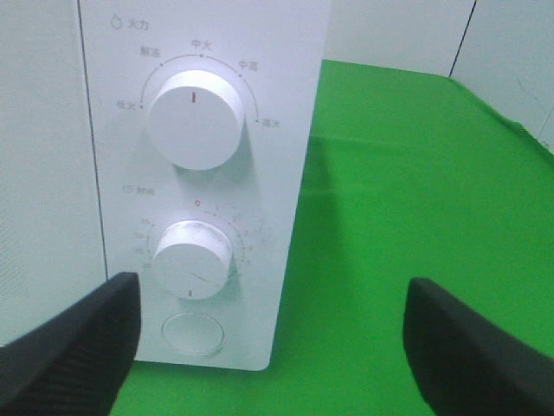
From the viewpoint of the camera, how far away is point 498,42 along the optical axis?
2.712ft

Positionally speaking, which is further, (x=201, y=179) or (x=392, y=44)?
(x=392, y=44)

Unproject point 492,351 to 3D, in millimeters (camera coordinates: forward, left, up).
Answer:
(84, -41, -30)

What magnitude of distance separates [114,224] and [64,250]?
0.034 metres

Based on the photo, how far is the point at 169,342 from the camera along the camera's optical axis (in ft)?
0.849

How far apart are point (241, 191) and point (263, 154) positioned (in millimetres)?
22

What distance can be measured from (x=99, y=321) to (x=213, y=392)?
208mm

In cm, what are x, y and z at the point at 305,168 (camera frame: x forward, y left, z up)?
(54.6, -3.6, 2.9)

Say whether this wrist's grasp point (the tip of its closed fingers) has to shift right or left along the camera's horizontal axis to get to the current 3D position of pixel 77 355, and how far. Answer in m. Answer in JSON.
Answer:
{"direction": "left", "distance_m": 0.037}

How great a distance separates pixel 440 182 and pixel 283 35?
44.6 centimetres

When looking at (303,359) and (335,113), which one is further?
(335,113)

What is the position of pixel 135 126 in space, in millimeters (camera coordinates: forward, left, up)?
(188, 61, 28)

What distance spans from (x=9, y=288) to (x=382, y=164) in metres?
0.459

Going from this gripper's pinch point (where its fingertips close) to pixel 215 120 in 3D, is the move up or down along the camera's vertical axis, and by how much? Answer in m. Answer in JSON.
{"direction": "up", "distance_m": 0.059}

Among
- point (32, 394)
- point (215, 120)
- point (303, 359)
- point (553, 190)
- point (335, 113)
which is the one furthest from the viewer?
point (335, 113)

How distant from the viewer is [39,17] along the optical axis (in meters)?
0.167

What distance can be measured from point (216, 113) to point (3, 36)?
0.089 m

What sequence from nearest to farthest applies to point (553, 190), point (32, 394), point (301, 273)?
point (32, 394), point (301, 273), point (553, 190)

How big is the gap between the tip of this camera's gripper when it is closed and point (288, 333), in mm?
213

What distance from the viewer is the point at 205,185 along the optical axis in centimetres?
20.2

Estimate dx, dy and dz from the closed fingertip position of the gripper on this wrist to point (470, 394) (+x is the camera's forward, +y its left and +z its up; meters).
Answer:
(-0.031, -0.039, -0.010)

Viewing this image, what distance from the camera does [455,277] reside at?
400mm

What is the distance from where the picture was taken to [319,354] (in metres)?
0.308

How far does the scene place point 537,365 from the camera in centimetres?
7.9

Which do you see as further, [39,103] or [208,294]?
[208,294]

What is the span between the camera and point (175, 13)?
165 millimetres

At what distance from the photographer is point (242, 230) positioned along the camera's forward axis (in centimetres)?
21.5
